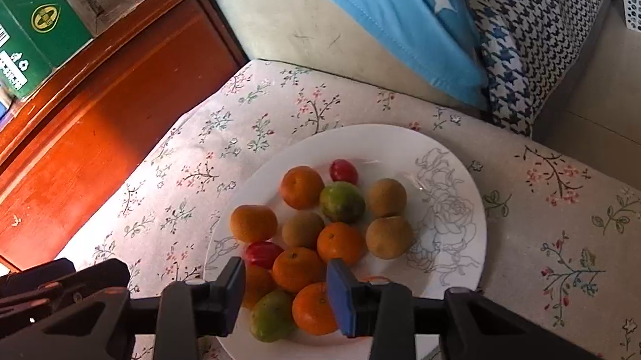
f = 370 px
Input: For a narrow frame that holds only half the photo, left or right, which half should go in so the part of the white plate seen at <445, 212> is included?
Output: right
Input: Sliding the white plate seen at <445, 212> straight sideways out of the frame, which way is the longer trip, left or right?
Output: left
